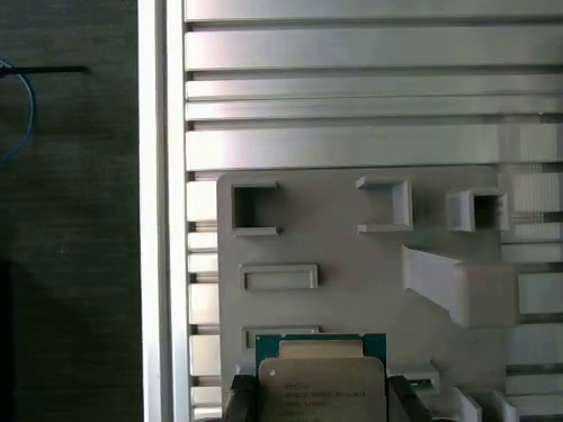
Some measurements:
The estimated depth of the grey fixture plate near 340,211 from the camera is 34.1 centimetres.
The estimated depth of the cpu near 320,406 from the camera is 14.3 centimetres.
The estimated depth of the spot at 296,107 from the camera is 35.0 centimetres.
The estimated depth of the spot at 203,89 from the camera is 35.4 centimetres.
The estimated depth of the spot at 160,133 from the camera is 35.7 centimetres.
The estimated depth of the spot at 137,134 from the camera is 121.6 centimetres.
